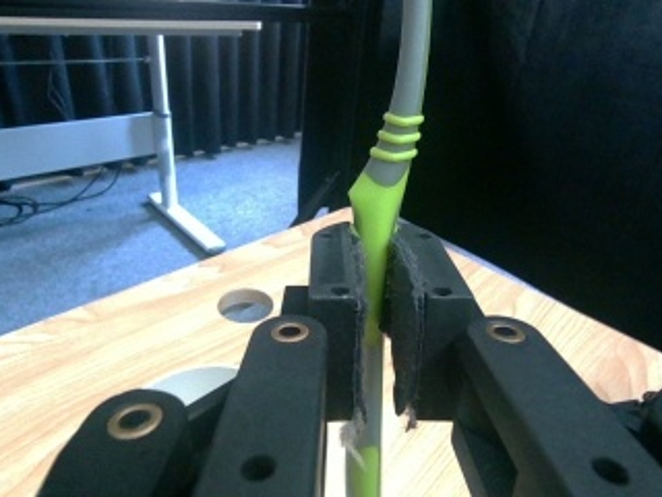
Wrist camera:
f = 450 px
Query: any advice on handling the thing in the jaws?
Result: Keep a steady, moderate grip so the slim handle doesn't twist or slip.
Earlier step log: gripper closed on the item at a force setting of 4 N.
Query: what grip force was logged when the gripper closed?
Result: 4 N
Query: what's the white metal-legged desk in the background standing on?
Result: blue carpet
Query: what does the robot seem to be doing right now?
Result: holding an item upright over a table
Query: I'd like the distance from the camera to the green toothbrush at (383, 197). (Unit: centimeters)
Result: 9.8 centimeters
